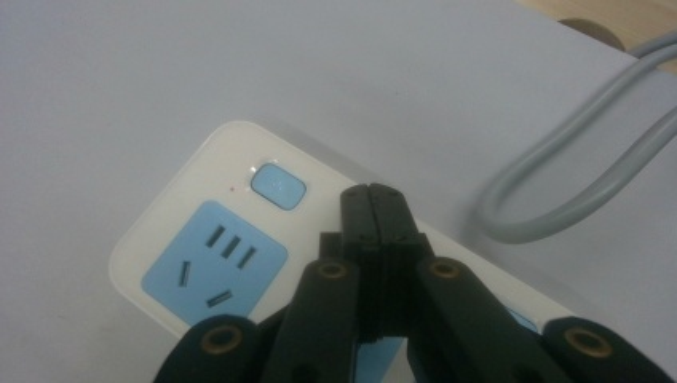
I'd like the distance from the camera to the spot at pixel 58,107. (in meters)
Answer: That's 0.160 meters.
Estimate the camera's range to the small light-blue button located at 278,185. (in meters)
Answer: Roughly 0.118 meters.
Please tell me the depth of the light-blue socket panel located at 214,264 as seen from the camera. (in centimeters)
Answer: About 10.8 centimeters.
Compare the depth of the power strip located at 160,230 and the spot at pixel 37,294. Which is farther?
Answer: I think the spot at pixel 37,294.
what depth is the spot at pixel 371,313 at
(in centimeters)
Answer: Estimated at 8.0 centimeters.
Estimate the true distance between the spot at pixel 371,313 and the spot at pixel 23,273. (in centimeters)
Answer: Roughly 14.2 centimeters in a straight line.
